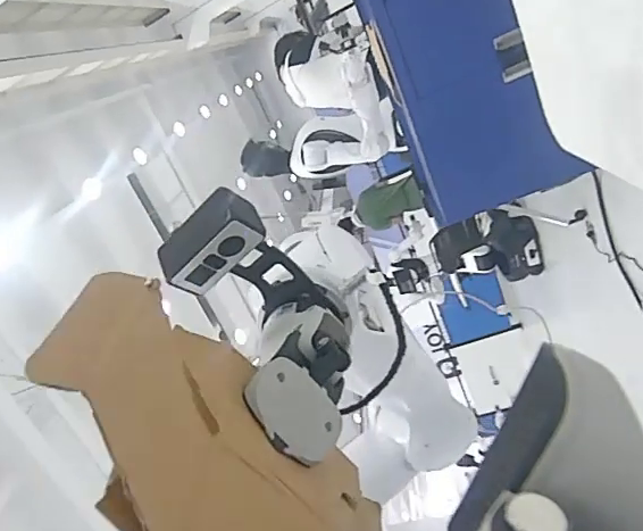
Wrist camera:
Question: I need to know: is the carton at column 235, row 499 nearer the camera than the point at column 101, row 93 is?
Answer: Yes.

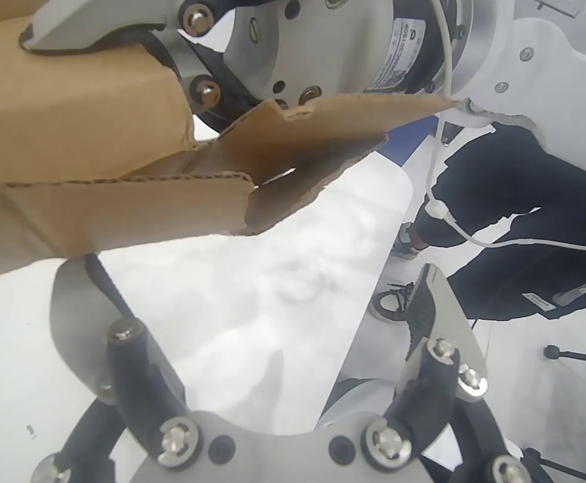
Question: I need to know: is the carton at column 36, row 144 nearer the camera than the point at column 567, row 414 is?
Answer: Yes.

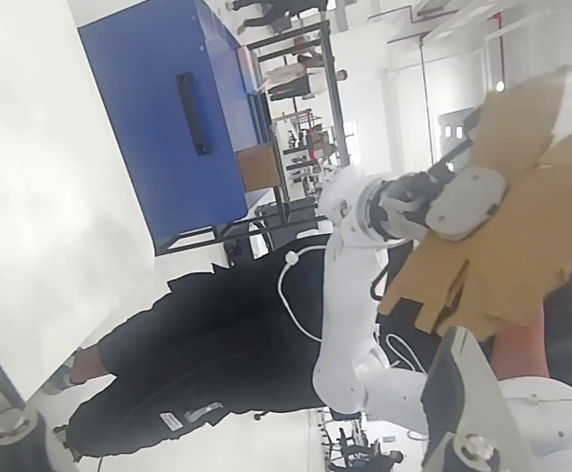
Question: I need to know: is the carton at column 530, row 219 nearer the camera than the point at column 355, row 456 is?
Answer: Yes.

